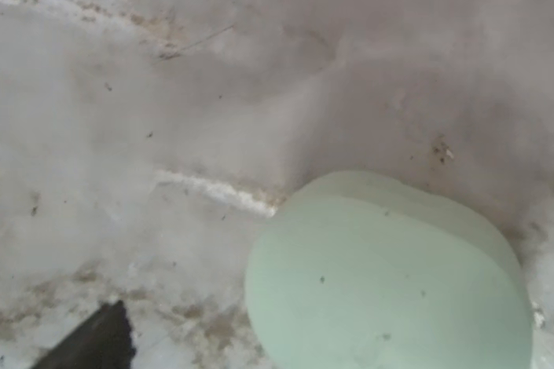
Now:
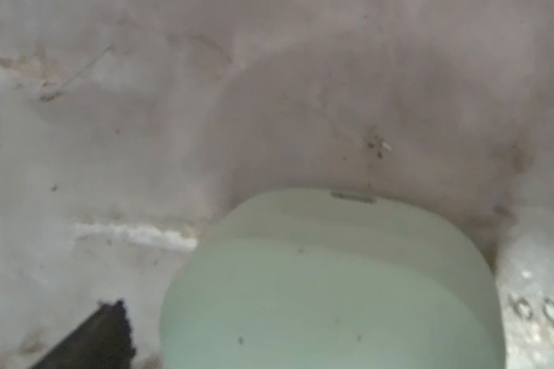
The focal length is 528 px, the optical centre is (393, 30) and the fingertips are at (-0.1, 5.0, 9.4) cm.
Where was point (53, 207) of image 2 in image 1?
[144, 152]
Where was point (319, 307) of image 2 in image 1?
[389, 264]
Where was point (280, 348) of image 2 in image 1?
[348, 293]
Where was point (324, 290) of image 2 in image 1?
[396, 251]
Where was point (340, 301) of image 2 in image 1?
[408, 262]
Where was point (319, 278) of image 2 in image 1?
[393, 240]
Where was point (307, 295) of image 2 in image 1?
[381, 253]
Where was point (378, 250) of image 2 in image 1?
[443, 227]
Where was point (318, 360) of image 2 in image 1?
[382, 310]
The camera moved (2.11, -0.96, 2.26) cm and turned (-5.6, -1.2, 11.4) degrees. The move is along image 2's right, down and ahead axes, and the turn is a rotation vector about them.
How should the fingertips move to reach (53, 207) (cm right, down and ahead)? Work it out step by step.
Match in image 1: (144, 152)
Lens distortion: small
Without the rotation = (144, 152) rotated by (5.6, 1.2, -11.4) degrees = (186, 142)
Shift in x = 186 - 53 = 133 px
Pixels from centre = 186 - 393 = -207 px
Depth = (focal length · move right - pixels from centre · move ahead) / shift = (528 · 2.11 - (-207) · 2.26) / 133 = (1114.08 - (-467.82)) / 133 = 1581.9 / 133 = 11.9 cm
Right of the camera ≈ -7.7 cm
Down from the camera ≈ 3.7 cm
From the fingertips = (right, down, depth) - fingertips = (-7.7, 3.7, 11.9) - (-0.1, 5.0, 9.4) = (-7.6, -1.3, 2.5) cm
Is that point where the fingertips would close? no
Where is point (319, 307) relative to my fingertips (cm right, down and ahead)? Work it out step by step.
Match in image 1: (389, 264)
Lens distortion: small
Without the rotation = (389, 264) rotated by (5.6, 1.2, -11.4) degrees = (440, 200)
Shift in x = 440 - 319 = 121 px
Pixels from centre = 440 - 393 = 47 px
Depth = (focal length · move right - pixels from centre · move ahead) / shift = (528 · 2.11 - 47 · 2.26) / 121 = (1114.08 - 106.22) / 121 = 1007.86 / 121 = 8.3 cm
Right of the camera ≈ -1.2 cm
Down from the camera ≈ 4.1 cm
From the fingertips = (right, down, depth) - fingertips = (-1.2, 4.1, 8.3) - (-0.1, 5.0, 9.4) = (-1.1, -0.9, -1.1) cm
Is that point where the fingertips would close? maybe
